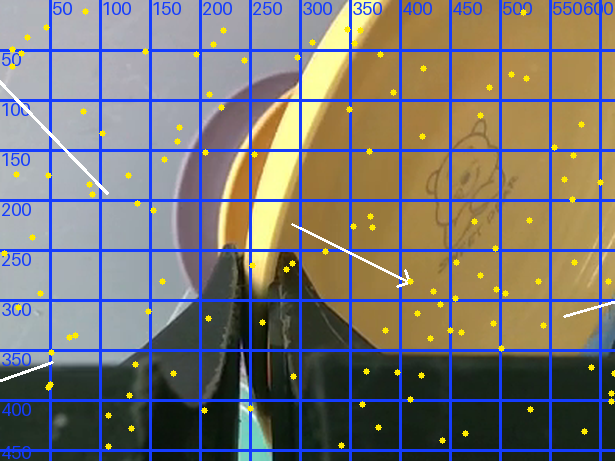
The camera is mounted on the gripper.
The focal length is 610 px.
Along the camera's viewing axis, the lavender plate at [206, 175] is 40.4 centimeters out.
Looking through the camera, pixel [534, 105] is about 19.9 centimeters away.
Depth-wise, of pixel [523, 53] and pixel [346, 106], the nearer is pixel [346, 106].
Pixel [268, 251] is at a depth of 12.2 centimeters.
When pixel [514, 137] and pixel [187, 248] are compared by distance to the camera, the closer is pixel [514, 137].
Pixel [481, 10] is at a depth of 16.7 centimeters.
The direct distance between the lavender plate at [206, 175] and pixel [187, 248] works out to 5.0 centimeters.
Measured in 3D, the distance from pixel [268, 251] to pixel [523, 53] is 11.3 centimeters.
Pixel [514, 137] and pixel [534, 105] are 1.2 centimeters apart.
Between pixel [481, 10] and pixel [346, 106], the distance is 5.2 centimeters.
